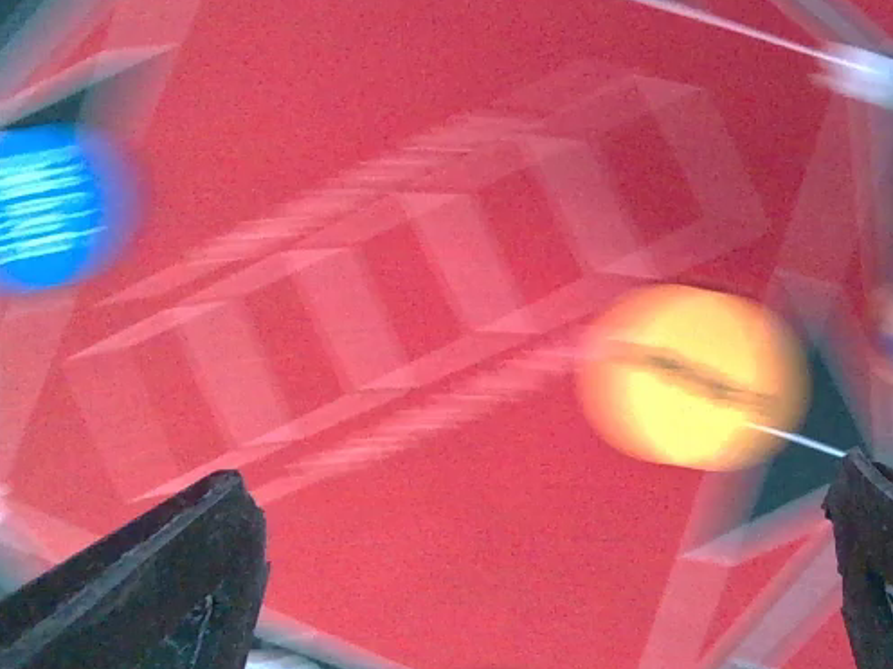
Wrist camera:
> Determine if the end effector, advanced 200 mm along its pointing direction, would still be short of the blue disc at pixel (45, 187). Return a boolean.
false
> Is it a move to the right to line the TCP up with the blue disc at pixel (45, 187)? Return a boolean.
false
